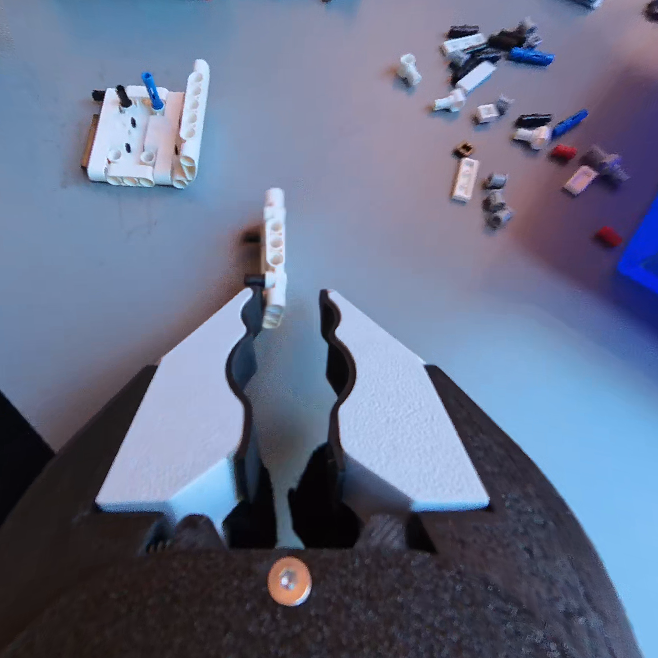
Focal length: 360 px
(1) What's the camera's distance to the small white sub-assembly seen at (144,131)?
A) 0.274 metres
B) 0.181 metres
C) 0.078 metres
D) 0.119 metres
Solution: B) 0.181 metres
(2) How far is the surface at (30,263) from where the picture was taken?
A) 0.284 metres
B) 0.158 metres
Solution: B) 0.158 metres
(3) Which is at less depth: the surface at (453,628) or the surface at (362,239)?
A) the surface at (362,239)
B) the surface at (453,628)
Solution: B) the surface at (453,628)
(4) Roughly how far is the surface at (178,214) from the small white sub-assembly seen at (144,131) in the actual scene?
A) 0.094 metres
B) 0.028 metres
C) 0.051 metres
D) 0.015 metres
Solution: C) 0.051 metres
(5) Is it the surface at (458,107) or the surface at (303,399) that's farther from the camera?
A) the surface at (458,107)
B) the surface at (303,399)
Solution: A) the surface at (458,107)
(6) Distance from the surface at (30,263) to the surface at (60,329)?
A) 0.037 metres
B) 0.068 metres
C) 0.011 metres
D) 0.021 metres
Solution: A) 0.037 metres
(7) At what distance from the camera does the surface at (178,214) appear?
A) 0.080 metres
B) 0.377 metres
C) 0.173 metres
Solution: C) 0.173 metres
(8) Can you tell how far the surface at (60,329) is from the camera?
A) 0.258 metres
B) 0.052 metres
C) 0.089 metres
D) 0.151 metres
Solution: D) 0.151 metres
